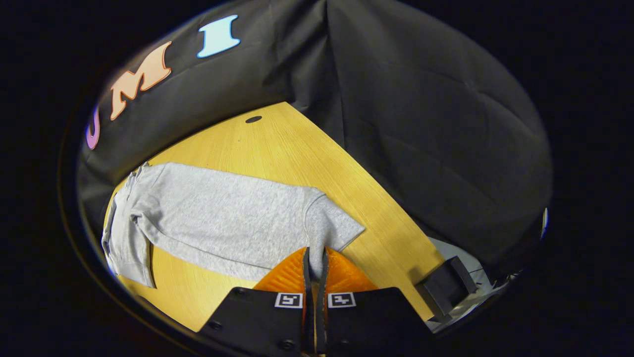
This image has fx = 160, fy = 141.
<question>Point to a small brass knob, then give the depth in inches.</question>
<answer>No small brass knob in view</answer>
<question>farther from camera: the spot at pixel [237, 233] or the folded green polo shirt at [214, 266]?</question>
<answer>Not in view</answer>
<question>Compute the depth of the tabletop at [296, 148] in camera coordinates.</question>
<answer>11.3 inches</answer>
